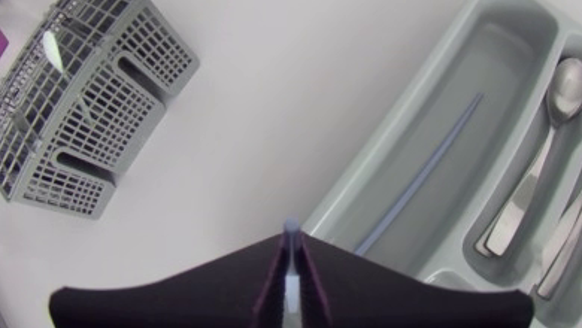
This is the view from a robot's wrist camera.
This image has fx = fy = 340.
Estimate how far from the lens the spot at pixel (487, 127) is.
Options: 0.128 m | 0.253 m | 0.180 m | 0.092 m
0.253 m
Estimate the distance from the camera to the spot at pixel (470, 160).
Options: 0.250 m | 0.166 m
0.250 m
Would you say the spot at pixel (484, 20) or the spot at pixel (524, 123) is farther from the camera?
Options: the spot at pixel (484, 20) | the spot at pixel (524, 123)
the spot at pixel (484, 20)
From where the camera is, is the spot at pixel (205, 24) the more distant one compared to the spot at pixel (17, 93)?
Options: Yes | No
Yes
